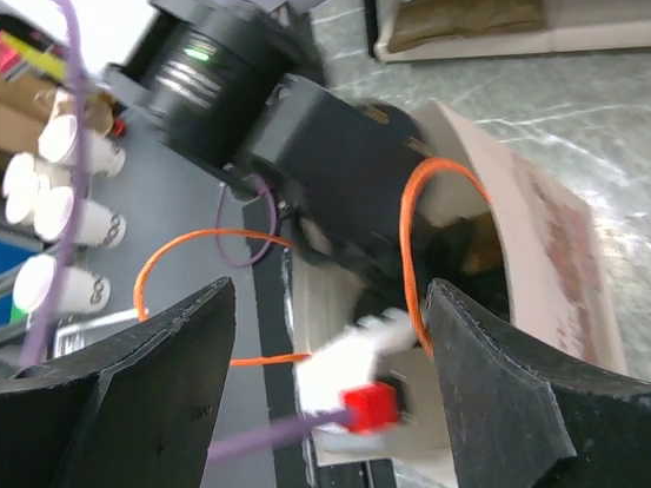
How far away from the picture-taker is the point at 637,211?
436 mm

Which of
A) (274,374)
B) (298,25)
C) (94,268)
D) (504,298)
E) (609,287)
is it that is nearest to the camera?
(504,298)

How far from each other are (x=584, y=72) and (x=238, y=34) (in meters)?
0.443

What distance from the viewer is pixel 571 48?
0.497 metres

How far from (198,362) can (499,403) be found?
0.070 meters

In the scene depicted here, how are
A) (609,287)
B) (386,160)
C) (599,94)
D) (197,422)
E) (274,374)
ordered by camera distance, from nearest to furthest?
(197,422) < (386,160) < (609,287) < (599,94) < (274,374)

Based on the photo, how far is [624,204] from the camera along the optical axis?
1.456ft

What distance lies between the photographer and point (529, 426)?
0.217ft

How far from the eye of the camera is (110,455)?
0.244ft

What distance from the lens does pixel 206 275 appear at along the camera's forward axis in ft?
2.355

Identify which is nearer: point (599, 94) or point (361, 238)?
point (361, 238)

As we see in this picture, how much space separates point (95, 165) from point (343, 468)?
70.1 centimetres

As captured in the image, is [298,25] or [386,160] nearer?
[386,160]

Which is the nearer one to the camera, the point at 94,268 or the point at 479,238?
the point at 479,238

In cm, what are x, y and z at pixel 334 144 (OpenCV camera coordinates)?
(0.4, -3.7, 17.2)

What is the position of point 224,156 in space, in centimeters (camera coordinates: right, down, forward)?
(-5.1, -4.5, 23.7)

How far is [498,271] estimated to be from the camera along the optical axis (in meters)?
0.257

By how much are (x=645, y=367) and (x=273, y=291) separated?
0.432m

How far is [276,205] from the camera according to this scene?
0.670 metres

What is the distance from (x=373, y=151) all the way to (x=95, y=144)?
838 millimetres

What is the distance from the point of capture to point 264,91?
23.2cm

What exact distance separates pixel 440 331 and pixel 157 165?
0.822m

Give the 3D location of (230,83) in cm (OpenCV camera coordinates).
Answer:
(-4.6, -7.7, 22.2)
